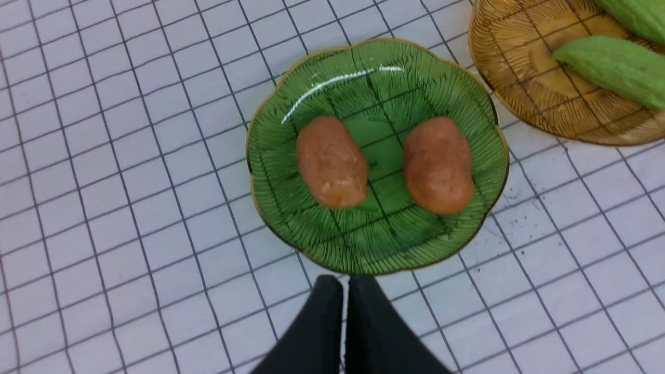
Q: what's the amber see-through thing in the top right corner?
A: it's a ribbed amber plate or shallow bowl.
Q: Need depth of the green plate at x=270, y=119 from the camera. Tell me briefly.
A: 0.465 meters, roughly.
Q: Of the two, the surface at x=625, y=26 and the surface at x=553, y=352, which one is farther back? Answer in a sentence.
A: My answer is the surface at x=625, y=26.
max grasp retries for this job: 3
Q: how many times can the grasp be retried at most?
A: 3 retries
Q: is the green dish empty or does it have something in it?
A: it has two brownish-orange lumpy items in it.
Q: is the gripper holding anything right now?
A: no, it doesn't look like it's holding anything.
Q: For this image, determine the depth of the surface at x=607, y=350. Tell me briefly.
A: Around 0.412 meters.
